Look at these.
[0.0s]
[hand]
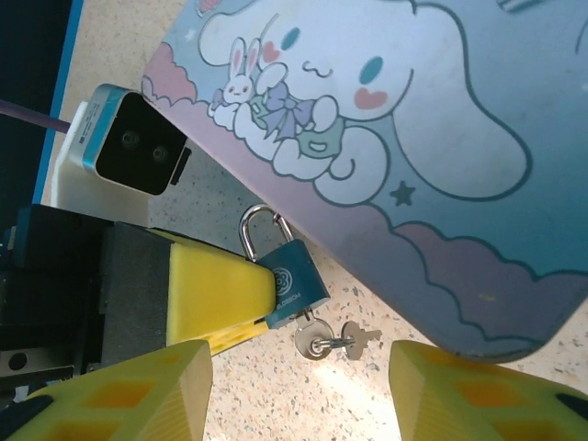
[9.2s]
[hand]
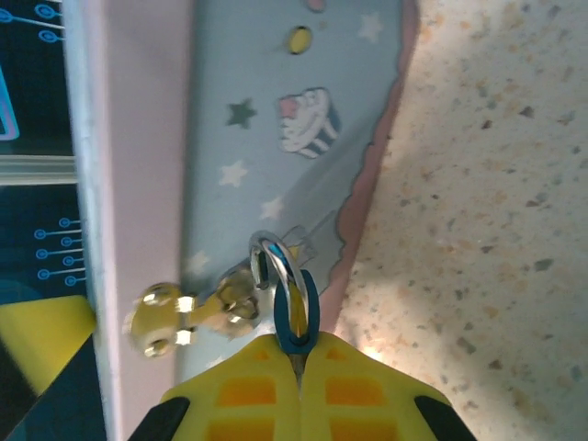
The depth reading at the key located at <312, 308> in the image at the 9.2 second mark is 0.09 m.
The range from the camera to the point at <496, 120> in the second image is 0.08 m.
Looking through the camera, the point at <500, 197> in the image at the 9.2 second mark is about 0.08 m away.
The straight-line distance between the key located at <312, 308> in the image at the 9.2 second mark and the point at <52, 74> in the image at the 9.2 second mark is 0.55 m.
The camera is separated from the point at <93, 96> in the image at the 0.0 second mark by 0.16 m.
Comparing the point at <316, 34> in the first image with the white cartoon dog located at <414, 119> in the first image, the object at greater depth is the point at <316, 34> in the first image.
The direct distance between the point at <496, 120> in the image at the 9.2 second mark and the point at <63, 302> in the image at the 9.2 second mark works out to 0.16 m.
